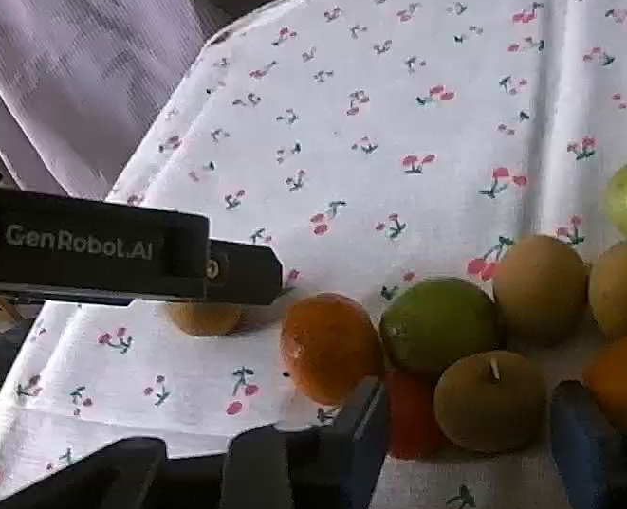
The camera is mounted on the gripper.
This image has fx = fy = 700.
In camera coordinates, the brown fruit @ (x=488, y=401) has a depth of 16.2 centimeters.
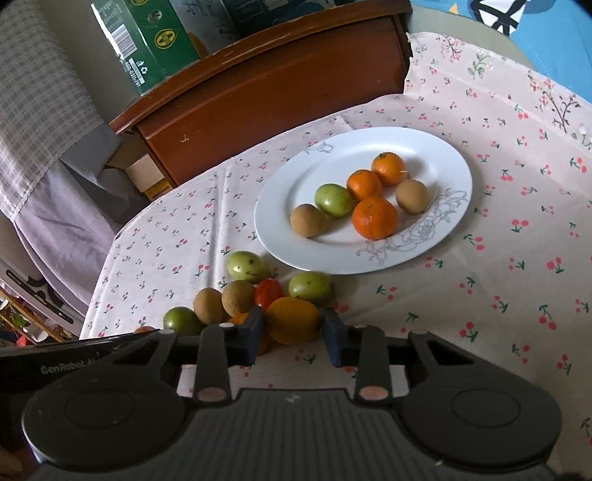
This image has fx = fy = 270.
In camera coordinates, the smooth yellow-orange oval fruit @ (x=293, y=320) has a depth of 13.5 centimeters.
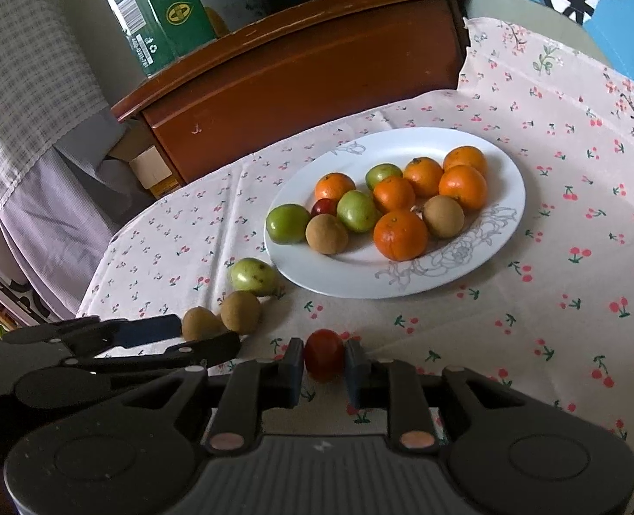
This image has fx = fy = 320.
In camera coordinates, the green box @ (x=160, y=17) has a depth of 27.6 centimeters.
